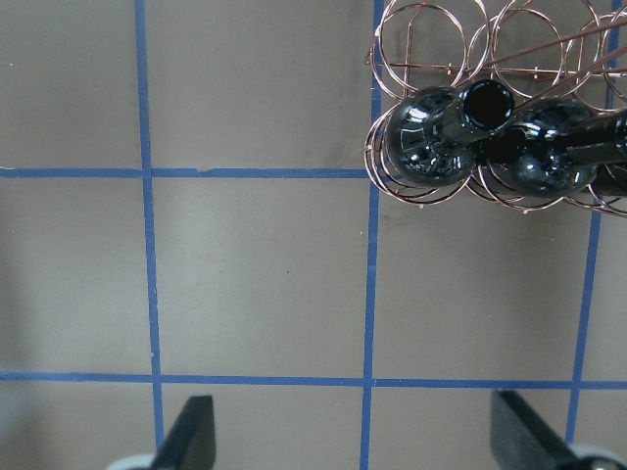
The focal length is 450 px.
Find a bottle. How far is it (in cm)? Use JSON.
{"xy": [550, 154], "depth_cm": 29.8}
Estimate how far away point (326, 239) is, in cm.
49.3
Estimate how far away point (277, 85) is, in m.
0.468
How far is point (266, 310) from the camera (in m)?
0.509
